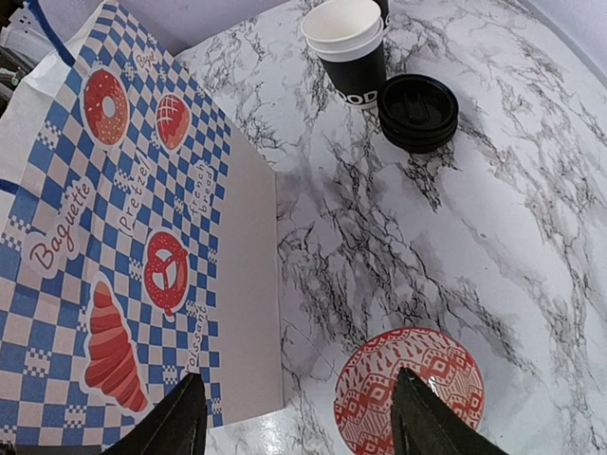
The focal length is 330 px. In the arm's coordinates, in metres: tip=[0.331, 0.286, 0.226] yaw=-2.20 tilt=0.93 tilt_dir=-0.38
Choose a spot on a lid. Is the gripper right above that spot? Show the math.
Lid: pixel (413, 101)
Spot straight below the gripper: (370, 373)
Error right in the picture: about 0.084 m
Error up in the picture: about 0.274 m
Picture right, in the arm's axes = (cos(yaw), sin(yaw)) = (cos(-2.20), sin(-2.20)) = (-0.589, -0.808)
Picture up, in the arm's axes = (-sin(yaw), cos(yaw)) = (0.808, -0.589)
Move = error right * picture right + error up * picture up = 0.084 * (-0.589, -0.808) + 0.274 * (0.808, -0.589) = (0.172, -0.229) m
New position = tip + move = (0.331, 0.286) + (0.172, -0.229) = (0.503, 0.057) m
Distance to move = sqrt(0.172^2 + (-0.229)^2) = 0.286 m
Lined up (within 0.02 m)? 0.286 >= 0.02, so no
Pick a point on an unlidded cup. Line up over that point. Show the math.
Unlidded cup: pixel (342, 30)
Spot straight below the gripper: (370, 373)
Error right in the picture: about 0.025 m, ignoring height (the point only appears left of the landing spot because of the viewpoint)
Error up in the picture: about 0.307 m
Picture right, in the arm's axes = (cos(yaw), sin(yaw)) = (cos(-2.20), sin(-2.20)) = (-0.589, -0.808)
Picture up, in the arm's axes = (-sin(yaw), cos(yaw)) = (0.808, -0.589)
Move = error right * picture right + error up * picture up = 0.025 * (-0.589, -0.808) + 0.307 * (0.808, -0.589) = (0.233, -0.201) m
New position = tip + move = (0.331, 0.286) + (0.233, -0.201) = (0.564, 0.085) m
Distance to move = sqrt(0.233^2 + (-0.201)^2) = 0.308 m
Lined up to begin with (within 0.02 m)? 0.308 >= 0.02, so no
